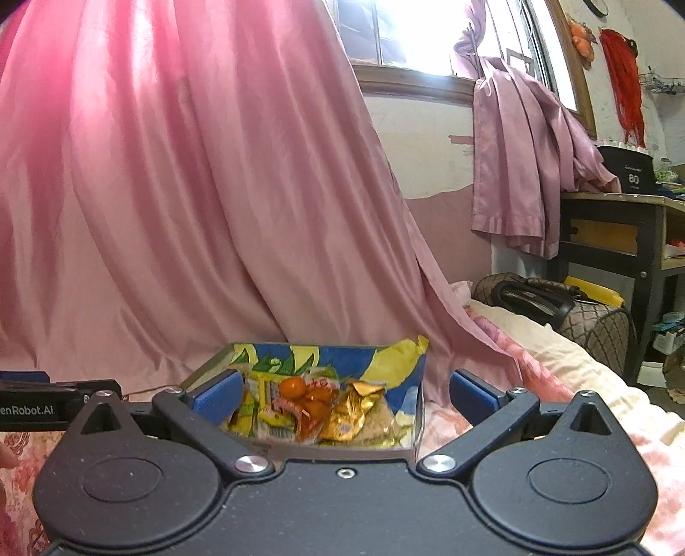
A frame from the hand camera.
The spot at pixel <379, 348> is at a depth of 52.6 cm.
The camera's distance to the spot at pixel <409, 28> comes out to 61.7 cm.
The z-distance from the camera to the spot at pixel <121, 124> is 41.6 cm.
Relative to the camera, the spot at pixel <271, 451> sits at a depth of 31.6 cm.
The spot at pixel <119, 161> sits 42.7 cm from the camera.
